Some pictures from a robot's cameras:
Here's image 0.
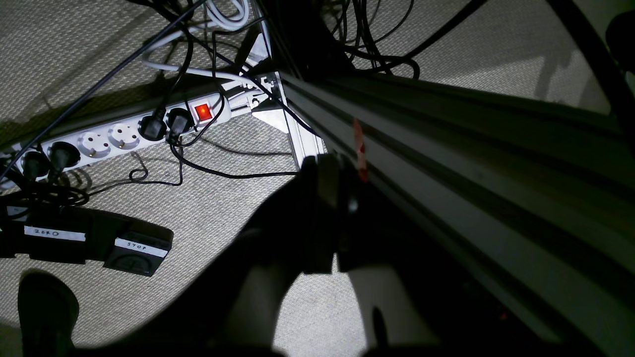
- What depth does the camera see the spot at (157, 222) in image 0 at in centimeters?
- 54.9cm
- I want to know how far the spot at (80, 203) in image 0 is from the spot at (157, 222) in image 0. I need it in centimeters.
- 12.9cm
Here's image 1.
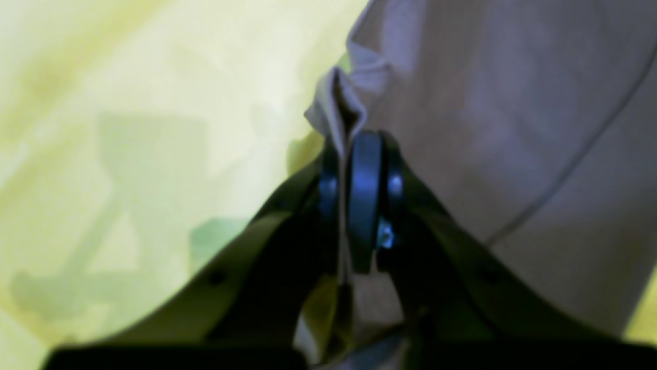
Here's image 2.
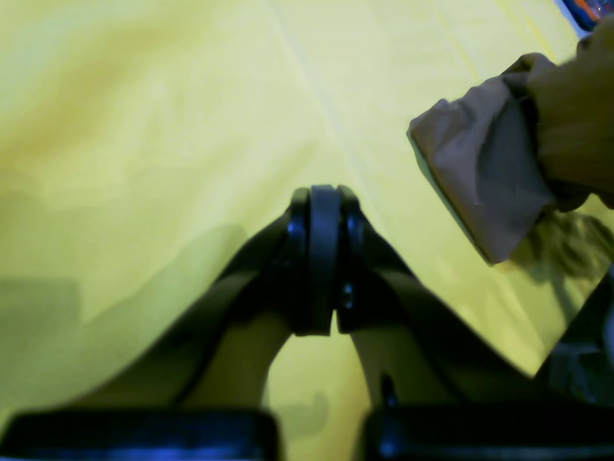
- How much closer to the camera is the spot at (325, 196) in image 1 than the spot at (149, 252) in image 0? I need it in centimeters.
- 45.0cm
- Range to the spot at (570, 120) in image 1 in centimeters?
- 19.1cm
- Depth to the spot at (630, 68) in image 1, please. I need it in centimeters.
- 19.8cm
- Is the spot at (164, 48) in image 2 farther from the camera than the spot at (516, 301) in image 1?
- Yep
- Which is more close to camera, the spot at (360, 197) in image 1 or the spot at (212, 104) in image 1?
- The spot at (360, 197) in image 1
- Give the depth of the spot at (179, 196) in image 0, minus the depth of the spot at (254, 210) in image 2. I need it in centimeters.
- 35.4cm
